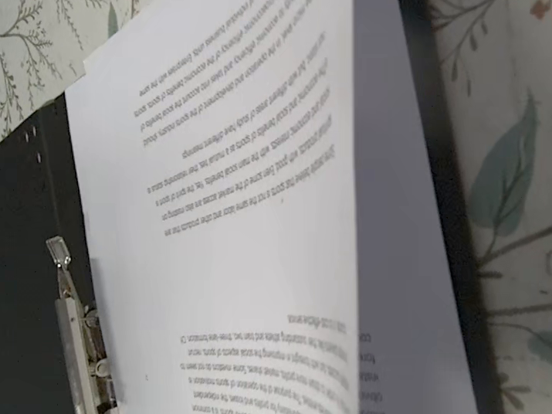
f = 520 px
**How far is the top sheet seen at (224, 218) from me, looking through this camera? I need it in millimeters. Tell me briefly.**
The z-distance from the camera to the top sheet seen at (224, 218) is 195 mm.

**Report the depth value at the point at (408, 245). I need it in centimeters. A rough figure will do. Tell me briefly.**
The depth of the point at (408, 245) is 14 cm.

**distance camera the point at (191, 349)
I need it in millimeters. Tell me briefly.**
From the lens, the point at (191, 349) is about 226 mm away.

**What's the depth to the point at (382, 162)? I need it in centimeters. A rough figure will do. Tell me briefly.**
The distance between the lens and the point at (382, 162) is 14 cm.

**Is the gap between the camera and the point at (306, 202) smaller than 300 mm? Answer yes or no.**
Yes

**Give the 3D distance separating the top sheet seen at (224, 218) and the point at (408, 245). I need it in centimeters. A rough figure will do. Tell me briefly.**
Between the top sheet seen at (224, 218) and the point at (408, 245), the distance is 8 cm.

